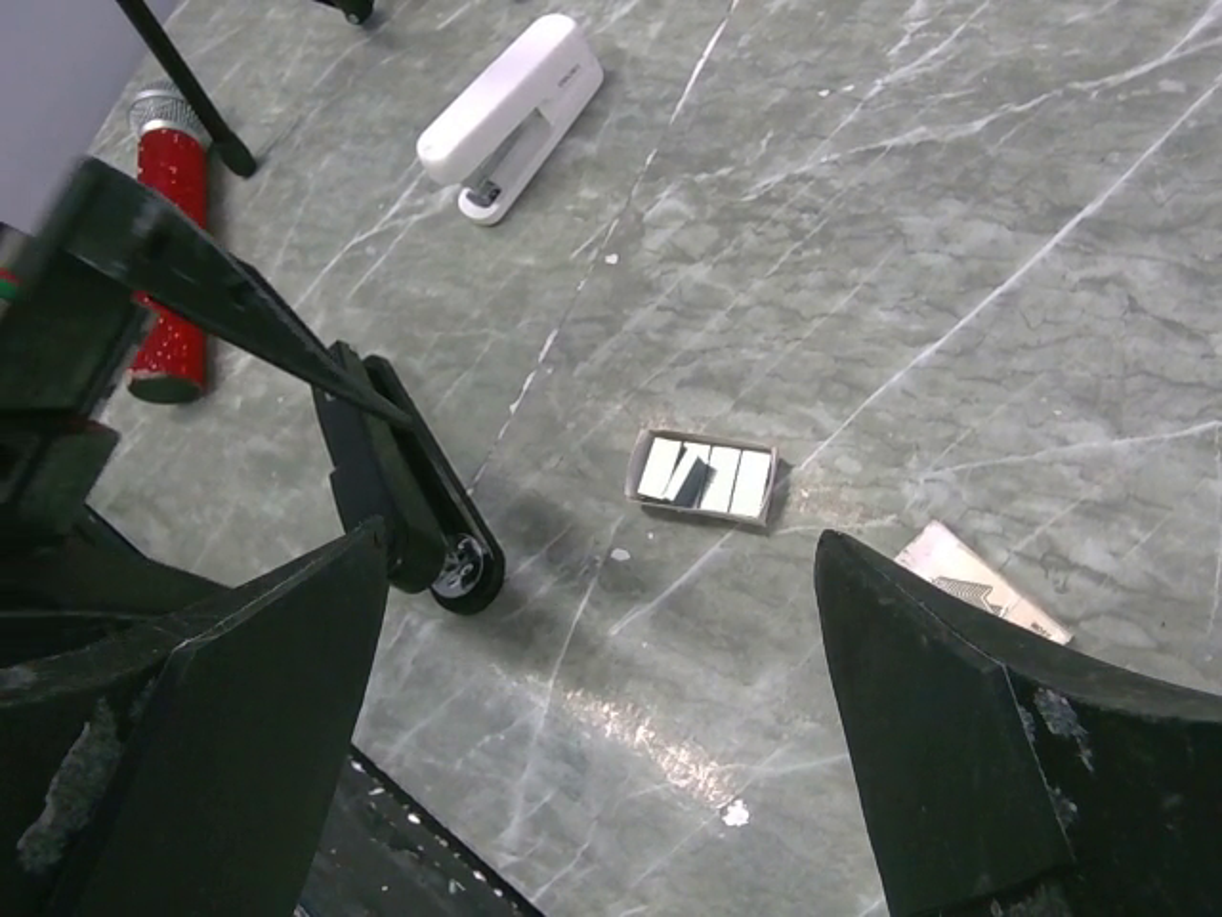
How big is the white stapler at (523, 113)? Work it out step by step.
True span ≈ 9.8 cm
Opposite edges: (454, 183), (589, 48)
Span in pixels = √((589 − 454)² + (183 − 48)²) = 191 px
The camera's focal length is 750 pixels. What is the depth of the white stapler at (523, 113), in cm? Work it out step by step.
Depth = focal length × true span ÷ span in pixels = 750 × 9.8 ÷ 191 = 38.5 cm
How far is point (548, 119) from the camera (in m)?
0.381
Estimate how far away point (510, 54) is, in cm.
36.7
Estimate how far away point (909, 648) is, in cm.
10.0
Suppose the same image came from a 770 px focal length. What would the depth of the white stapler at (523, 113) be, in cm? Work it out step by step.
Depth = focal length × true span ÷ span in pixels = 770 × 9.8 ÷ 191 = 39.5 cm
